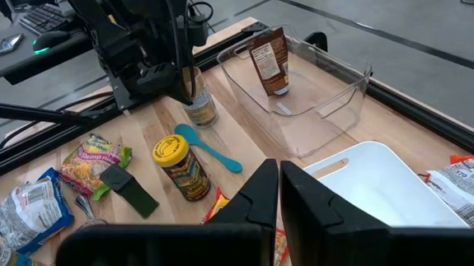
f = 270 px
Suppose a half-photo thumbnail must include the part of the white container at 375,182. Which half, right or left, should it show?

right

Suppose a toy car drives from the white container at 375,182 straight to the photo's left side. Does it have to cross the middle of the photo?

yes

